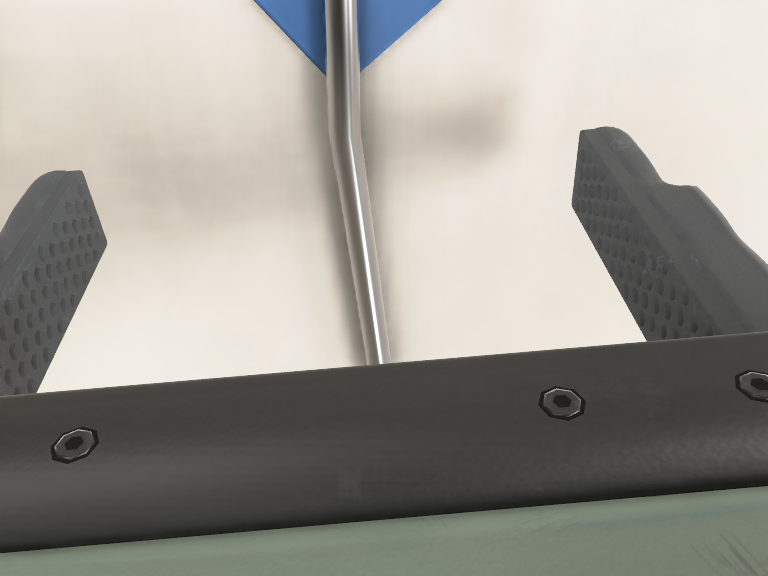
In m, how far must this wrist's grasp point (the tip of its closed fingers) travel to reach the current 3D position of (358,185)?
0.02

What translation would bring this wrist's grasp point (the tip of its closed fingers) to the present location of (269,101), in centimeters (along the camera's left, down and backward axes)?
(1.8, -2.4, -1.5)

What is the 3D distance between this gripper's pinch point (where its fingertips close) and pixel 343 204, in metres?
0.02

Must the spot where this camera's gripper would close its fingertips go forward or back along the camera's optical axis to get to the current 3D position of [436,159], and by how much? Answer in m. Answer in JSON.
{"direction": "forward", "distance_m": 0.027}

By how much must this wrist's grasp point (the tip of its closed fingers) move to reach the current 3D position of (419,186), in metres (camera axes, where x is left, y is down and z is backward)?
(-0.021, -0.005, -0.032)

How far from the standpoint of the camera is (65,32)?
16.4 centimetres

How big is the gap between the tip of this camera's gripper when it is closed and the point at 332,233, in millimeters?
41

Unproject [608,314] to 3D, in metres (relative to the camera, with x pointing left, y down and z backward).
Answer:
(-0.073, 0.009, -0.227)

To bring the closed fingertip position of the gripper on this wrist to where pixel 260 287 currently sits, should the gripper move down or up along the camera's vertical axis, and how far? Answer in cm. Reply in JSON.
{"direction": "down", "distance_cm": 2.3}

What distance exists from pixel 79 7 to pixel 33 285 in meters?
0.07

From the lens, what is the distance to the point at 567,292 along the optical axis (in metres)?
0.22

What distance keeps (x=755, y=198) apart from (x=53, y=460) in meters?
0.20

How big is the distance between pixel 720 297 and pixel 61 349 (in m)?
0.20

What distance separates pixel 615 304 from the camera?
8.83 inches

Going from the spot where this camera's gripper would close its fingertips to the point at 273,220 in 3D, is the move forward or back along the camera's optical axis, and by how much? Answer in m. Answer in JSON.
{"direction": "forward", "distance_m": 0.036}

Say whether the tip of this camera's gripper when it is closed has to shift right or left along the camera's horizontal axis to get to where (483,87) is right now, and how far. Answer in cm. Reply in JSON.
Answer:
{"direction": "right", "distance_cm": 3.6}

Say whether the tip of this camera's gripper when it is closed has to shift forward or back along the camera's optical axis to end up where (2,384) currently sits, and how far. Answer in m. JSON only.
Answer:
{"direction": "back", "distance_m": 0.048}

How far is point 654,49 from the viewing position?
6.85 inches

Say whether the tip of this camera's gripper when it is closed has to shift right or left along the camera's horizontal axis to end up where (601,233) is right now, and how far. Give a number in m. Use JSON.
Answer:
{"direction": "right", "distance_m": 0.057}

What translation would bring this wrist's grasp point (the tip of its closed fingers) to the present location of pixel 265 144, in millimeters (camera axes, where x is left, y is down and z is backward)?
(20, -15, -22)
